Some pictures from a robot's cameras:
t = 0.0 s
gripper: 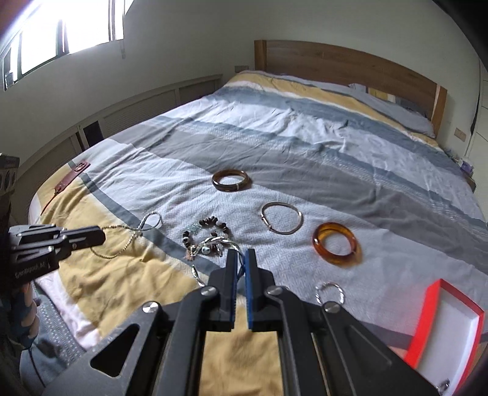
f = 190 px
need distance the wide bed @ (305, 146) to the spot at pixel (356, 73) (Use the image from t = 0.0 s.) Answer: That's roughly 1333 millimetres.
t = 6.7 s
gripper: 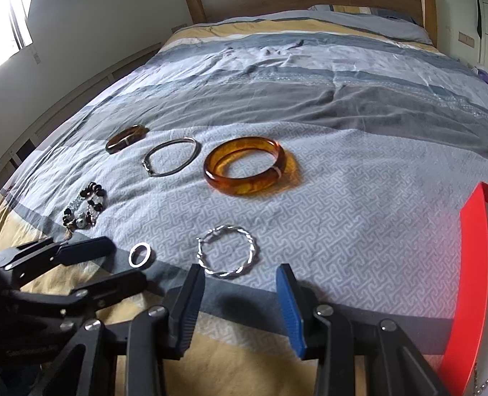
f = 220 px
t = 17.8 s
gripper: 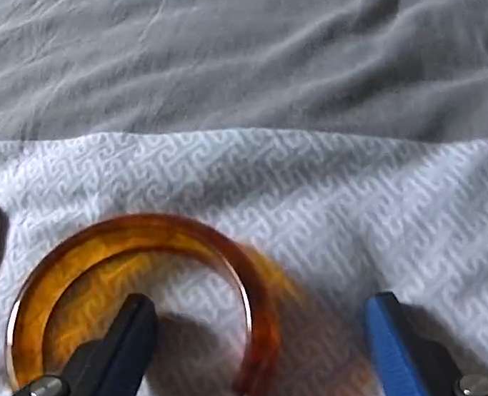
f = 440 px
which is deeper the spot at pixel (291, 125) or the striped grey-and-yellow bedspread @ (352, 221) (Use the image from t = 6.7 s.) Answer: The spot at pixel (291, 125) is further.
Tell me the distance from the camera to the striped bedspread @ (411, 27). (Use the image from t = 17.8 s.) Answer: Somewhere near 167 millimetres.
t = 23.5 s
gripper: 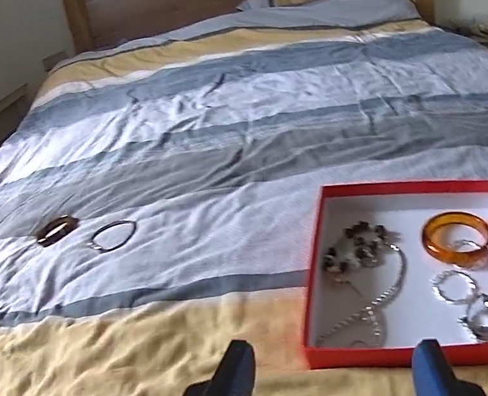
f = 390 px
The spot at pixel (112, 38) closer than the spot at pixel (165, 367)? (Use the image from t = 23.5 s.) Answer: no
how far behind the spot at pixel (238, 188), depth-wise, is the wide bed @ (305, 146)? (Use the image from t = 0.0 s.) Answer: Around 131 millimetres deeper.
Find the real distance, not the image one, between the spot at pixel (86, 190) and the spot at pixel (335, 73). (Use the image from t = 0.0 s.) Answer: Estimated: 1794 millimetres.
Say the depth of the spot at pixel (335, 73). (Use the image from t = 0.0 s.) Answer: Looks like 1144 millimetres.
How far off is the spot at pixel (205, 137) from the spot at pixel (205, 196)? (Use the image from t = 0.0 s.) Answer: Roughly 267 millimetres.
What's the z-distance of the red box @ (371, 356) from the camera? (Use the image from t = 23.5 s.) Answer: The depth is 256 millimetres.
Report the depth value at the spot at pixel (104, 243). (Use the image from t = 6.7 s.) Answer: Its depth is about 161 millimetres.
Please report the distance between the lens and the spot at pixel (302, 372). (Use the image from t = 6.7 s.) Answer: 84 millimetres from the camera.
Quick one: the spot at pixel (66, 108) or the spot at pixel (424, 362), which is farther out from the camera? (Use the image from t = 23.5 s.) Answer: Probably the spot at pixel (66, 108).
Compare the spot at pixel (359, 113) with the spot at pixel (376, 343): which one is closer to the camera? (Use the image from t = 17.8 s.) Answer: The spot at pixel (376, 343) is closer to the camera.
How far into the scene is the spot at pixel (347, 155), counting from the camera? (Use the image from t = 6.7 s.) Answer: It's 186 millimetres away.
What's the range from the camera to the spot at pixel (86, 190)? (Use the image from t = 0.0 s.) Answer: It's about 358 millimetres away.
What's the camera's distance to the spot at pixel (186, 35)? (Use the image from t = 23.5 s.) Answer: It's about 1559 millimetres away.
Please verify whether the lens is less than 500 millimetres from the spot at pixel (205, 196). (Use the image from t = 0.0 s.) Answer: yes
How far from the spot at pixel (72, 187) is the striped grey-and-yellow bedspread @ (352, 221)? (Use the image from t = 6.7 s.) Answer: Roughly 351 millimetres in a straight line.
